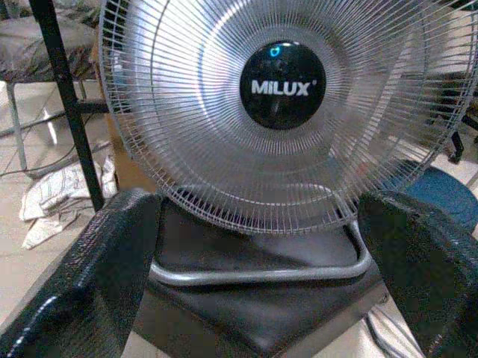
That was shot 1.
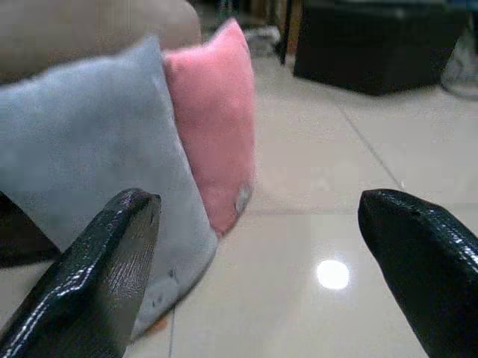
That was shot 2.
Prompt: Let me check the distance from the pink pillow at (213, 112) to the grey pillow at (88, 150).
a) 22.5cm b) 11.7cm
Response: a

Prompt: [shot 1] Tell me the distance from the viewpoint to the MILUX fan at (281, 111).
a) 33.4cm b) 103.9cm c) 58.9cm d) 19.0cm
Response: a

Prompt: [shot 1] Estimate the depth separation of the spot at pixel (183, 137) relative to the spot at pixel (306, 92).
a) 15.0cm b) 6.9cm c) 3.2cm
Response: b

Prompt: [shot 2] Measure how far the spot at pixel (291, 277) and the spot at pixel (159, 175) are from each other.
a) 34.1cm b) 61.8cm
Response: a

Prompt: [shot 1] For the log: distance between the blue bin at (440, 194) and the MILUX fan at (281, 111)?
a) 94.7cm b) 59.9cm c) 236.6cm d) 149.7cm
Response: b

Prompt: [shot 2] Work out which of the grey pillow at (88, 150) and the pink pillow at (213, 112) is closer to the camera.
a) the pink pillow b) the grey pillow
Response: b

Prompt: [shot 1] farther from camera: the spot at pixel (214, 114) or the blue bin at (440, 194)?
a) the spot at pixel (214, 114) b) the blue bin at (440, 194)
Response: b

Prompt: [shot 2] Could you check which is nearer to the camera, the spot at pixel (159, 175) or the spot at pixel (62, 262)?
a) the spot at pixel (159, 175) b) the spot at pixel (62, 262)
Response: b

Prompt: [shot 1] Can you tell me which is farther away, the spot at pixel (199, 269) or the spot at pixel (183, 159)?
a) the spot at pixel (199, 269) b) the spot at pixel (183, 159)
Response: a

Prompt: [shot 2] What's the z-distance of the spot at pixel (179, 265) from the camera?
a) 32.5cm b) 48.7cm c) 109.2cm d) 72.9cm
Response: b

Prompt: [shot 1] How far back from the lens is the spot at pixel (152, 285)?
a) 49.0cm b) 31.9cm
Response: a

